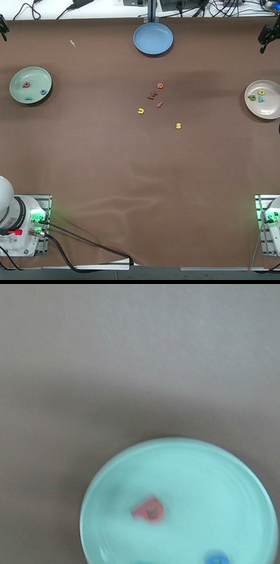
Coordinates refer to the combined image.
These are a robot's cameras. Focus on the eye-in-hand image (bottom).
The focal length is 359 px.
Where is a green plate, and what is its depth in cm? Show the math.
Pixel: (214, 489)
Edge pixels: (84, 552), (272, 503)
Size in the image = √((272 − 84)² + (552 − 503)²) = 194 px
Actual size ≈ 19.8 cm
Distance = focal length × actual size / size in the image = 359 × 19.8 / 194 = 36.6 cm
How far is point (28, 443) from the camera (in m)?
0.39
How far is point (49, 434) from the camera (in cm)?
38.8
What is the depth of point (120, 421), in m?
0.37
